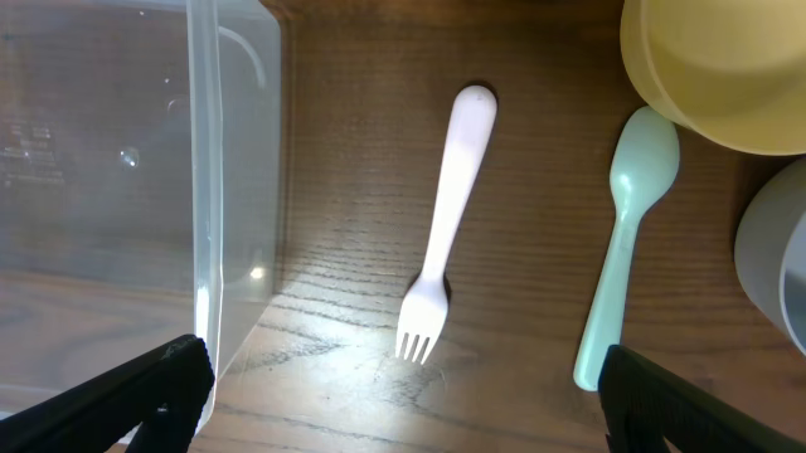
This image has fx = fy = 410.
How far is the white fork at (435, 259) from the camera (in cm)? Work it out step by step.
Real size ≈ 15.7 cm
Edges: (411, 359), (479, 87)
Size in the image = √((479 − 411)² + (359 − 87)²) = 280 px
Depth = focal length × real size ÷ size in the image = 410 × 15.7 ÷ 280 = 23.0 cm
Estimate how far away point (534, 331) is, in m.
0.23
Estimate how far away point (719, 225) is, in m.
0.21
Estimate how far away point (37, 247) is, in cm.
24.3
